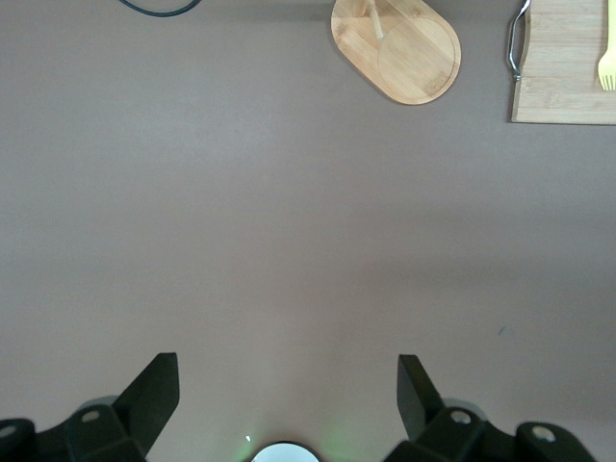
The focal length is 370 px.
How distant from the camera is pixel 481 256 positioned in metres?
0.64

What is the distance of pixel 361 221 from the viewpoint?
2.093 feet

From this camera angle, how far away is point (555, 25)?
55.3cm

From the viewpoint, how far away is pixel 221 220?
64.8cm

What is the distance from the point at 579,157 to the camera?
0.60m

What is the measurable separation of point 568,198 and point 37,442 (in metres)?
0.73

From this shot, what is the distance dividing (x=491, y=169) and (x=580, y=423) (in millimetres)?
509

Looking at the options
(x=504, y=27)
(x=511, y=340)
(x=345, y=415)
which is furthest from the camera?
(x=345, y=415)

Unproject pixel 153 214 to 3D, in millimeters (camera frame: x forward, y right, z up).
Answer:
(651, -276, 37)

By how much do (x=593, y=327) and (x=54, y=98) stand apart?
3.317 feet

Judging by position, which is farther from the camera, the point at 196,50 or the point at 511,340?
the point at 511,340

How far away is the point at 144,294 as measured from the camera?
0.68 metres

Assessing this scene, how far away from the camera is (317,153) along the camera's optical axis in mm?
620

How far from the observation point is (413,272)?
0.65 meters

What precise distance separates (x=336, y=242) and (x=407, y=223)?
12.5 cm

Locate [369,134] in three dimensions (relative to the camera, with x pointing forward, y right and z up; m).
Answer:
(0.610, 0.095, 0.165)

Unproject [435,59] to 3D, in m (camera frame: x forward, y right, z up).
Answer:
(0.575, 0.193, 0.273)

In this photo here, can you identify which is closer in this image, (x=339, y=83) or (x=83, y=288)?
(x=339, y=83)

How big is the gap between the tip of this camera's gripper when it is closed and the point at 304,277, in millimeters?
496

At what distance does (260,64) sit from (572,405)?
820mm

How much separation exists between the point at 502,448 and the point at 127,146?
677 millimetres

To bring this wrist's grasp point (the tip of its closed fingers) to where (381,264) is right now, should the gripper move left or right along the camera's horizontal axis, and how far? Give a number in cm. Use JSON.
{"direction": "right", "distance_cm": 13.3}

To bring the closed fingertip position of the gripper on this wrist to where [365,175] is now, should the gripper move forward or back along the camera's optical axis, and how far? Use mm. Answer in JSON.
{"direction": "forward", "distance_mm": 459}

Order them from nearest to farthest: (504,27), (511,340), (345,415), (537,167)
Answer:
1. (504,27)
2. (537,167)
3. (511,340)
4. (345,415)

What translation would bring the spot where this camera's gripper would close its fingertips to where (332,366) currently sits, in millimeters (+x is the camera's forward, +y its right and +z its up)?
(526, 50, -181)

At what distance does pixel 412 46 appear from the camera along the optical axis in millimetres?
573

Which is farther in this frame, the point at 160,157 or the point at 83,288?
the point at 83,288
